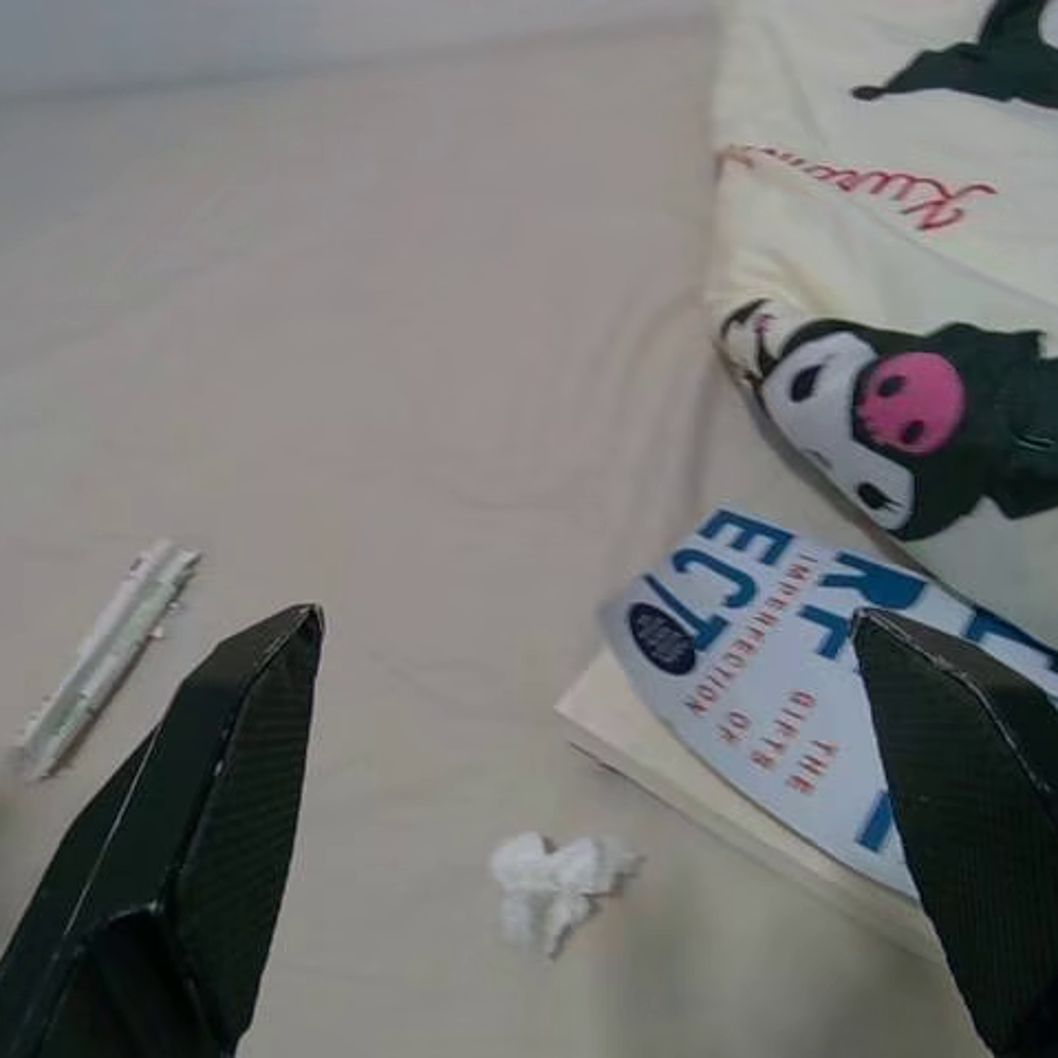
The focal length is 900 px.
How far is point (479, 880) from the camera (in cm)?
36.4
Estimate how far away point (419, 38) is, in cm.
86.9
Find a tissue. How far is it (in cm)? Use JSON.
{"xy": [549, 887], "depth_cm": 34.6}
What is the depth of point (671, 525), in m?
0.451
